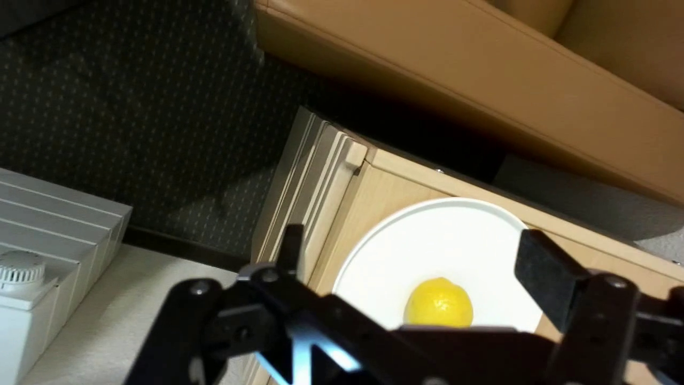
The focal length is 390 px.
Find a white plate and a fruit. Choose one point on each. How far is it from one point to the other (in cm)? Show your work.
White plate: at (450, 238), depth ~ 45.2 cm
Fruit: at (438, 306), depth ~ 43.8 cm
Difference in the image plane ~ 7.6 cm
Depth difference = 45.2 - 43.8 = 1.4 cm
Total distance = sqrt(difference in the image plane**2 + depth difference**2) = sqrt(7.6**2 + 1.4**2) = 7.7 cm
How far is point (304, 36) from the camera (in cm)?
41.7
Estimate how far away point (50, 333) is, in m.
0.627
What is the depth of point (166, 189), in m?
1.101
